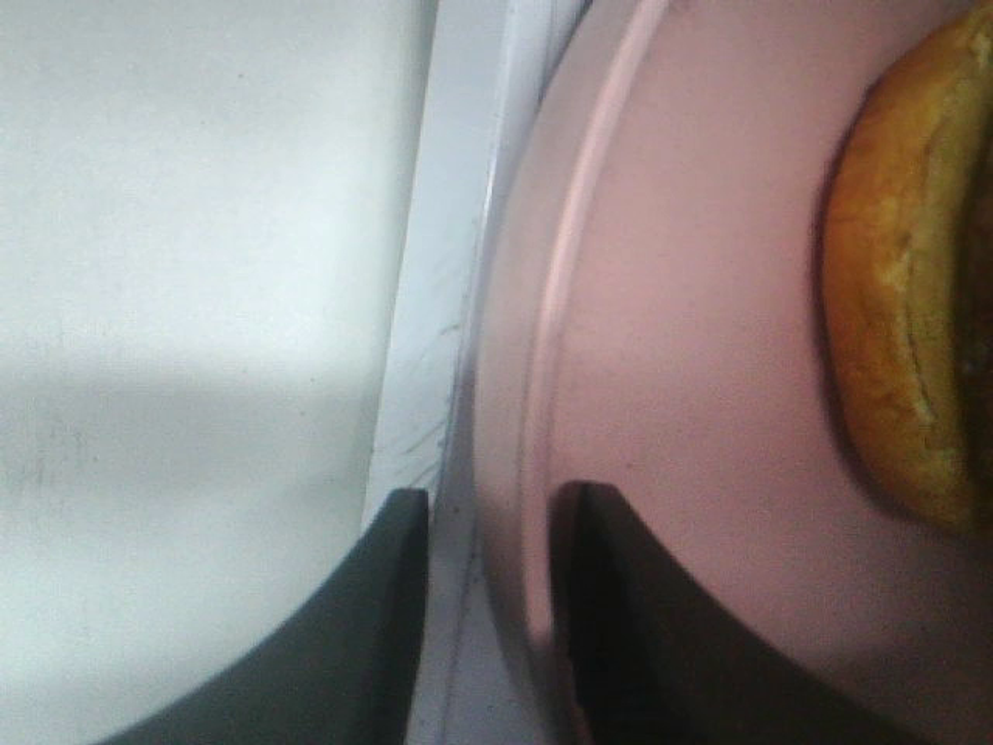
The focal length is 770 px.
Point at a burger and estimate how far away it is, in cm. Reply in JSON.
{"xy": [914, 280], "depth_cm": 12.7}
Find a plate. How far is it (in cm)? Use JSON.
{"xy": [697, 311], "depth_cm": 13.4}
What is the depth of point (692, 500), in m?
0.137
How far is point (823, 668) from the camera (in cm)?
15.7
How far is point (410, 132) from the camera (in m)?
0.165
